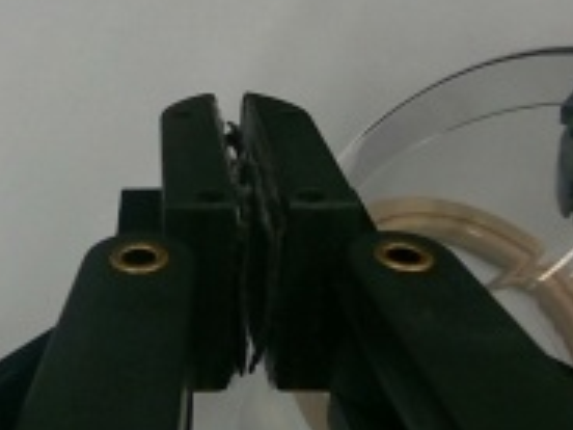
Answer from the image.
The camera sees pixel column 350, row 219 at a depth of 86 mm.
Taking depth into account, pixel column 266, row 17 and pixel column 54, row 163 are 158 mm apart.
Straight-line distance, pixel column 303, row 275 to pixel column 350, row 219: 9 mm.
